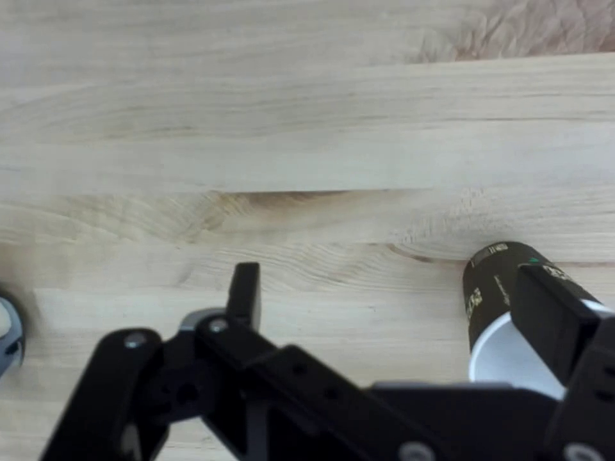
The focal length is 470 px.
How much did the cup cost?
The photo can't show what the cup cost, so I can't tell.

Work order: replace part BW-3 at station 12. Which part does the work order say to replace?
The work order says to replace part BW-3.

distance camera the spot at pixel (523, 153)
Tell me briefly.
Somewhere near 31.9cm.

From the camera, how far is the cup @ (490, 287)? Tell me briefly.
Maybe 27.4cm.

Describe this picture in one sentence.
A black gripper is held over a light wooden surface, with a dark paper cup with a white inside lying on its side at the lower right and part of a grey object at the left edge.

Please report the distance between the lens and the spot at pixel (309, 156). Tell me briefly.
Somewhere near 33.9cm.

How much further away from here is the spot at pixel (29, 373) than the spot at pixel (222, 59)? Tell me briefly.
Close to 13.0cm.

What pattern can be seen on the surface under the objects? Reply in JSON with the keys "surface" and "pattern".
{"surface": "light wood", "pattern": "wood grain"}

